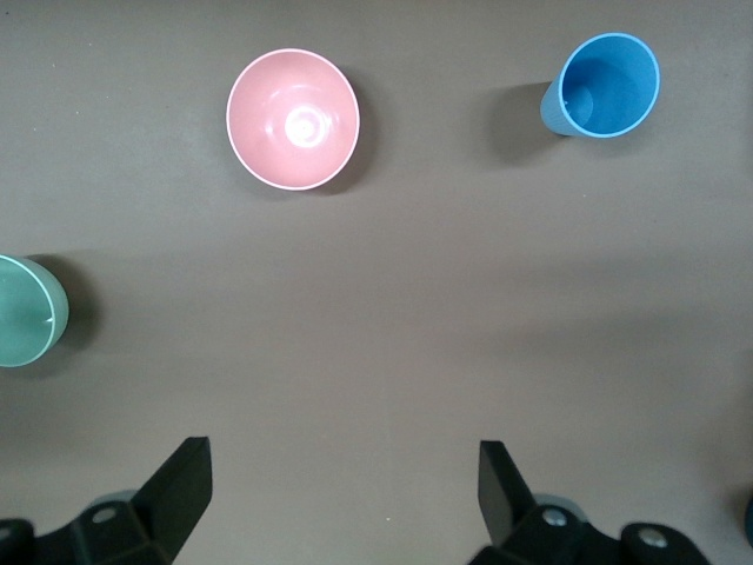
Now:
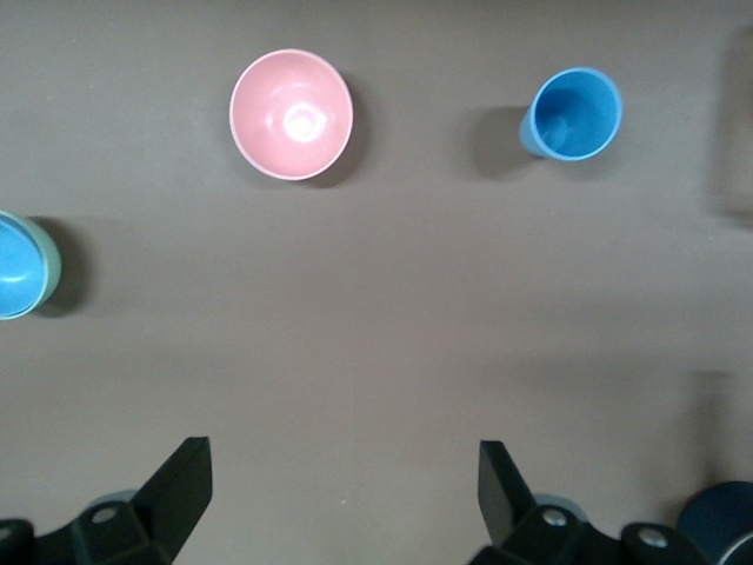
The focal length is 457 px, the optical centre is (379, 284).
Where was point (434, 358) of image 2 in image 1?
[470, 362]
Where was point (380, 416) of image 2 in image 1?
[418, 427]
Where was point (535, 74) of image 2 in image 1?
[553, 46]
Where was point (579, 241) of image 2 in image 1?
[616, 223]
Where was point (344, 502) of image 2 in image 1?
[388, 519]
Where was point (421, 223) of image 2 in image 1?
[443, 220]
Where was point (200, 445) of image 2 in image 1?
on the gripper
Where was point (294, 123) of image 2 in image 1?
[296, 127]
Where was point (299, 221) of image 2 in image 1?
[312, 232]
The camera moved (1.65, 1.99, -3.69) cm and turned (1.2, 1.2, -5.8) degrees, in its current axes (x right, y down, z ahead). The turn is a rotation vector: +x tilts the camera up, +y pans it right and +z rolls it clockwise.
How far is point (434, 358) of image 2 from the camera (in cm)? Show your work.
Match in image 1: (470, 362)
Lens distortion: small
Corrected for the turn = (470, 362) rotated by (-1.2, -1.2, 5.8) degrees = (452, 380)
Disparity in y = 380 − 358 = 22 px
Pixels from centre = 380 − 284 = 96 px
Depth = (focal length × move down − pixels from centre × move ahead) ÷ disparity = (457 × 1.99 − 96 × (-3.69)) ÷ 22 = (909.43 − (-354.24)) ÷ 22 = 1263.67 ÷ 22 = 57.4 cm
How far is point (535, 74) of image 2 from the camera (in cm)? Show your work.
Match in image 1: (553, 46)
Lens distortion: small
Corrected for the turn = (553, 46) rotated by (-1.2, -1.2, 5.8) degrees = (563, 78)
Disparity in x = 563 − 535 = 28 px
Pixels from centre = 563 − 379 = 184 px
Depth = (focal length × move right − pixels from centre × move ahead) ÷ disparity = (457 × 1.65 − 184 × (-3.69)) ÷ 28 = (754.05 − (-678.96)) ÷ 28 = 1433.01 ÷ 28 = 51.2 cm
